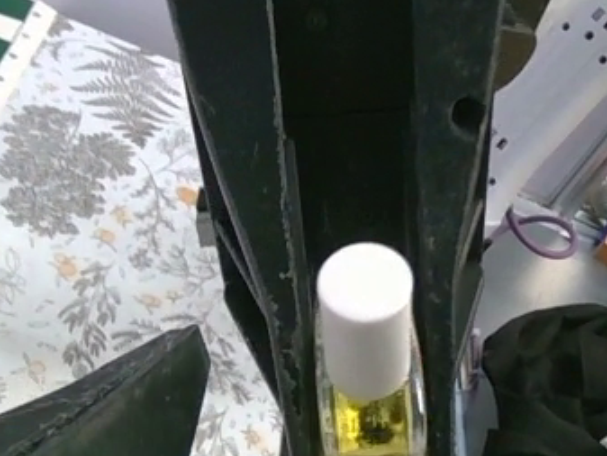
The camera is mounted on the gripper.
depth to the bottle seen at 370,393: 0.142 meters
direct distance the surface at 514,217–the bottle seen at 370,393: 0.767 meters
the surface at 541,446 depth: 0.568 meters
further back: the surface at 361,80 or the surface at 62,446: the surface at 361,80
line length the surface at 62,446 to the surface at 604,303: 0.822 meters
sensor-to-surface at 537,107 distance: 0.518 meters
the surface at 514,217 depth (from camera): 0.872 meters
